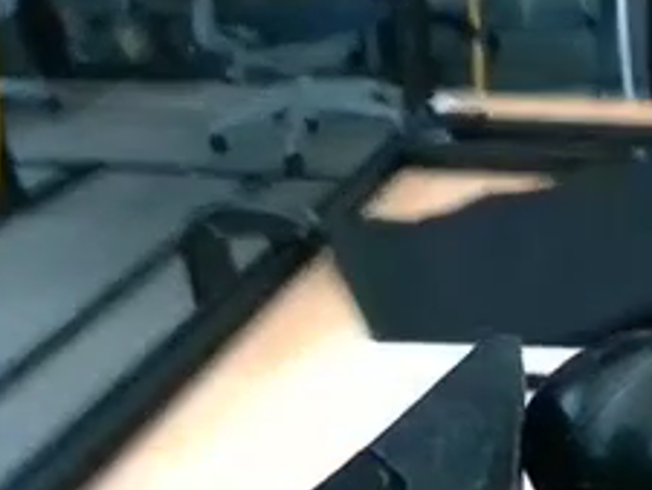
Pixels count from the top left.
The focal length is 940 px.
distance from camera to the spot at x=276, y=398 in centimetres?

46.1 cm

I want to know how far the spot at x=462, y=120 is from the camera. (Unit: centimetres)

74.4 cm

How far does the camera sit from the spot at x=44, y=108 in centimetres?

405.8 cm

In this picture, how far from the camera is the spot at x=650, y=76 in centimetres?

94.3 cm

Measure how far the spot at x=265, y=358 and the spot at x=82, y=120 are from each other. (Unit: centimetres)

349.3 cm

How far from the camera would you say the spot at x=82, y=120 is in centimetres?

383.8 cm

